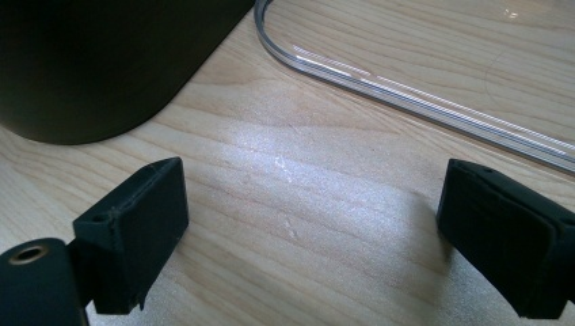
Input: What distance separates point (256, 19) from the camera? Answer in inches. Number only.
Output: 5.4
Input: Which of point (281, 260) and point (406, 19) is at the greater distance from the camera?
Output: point (406, 19)
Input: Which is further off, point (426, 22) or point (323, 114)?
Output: point (426, 22)
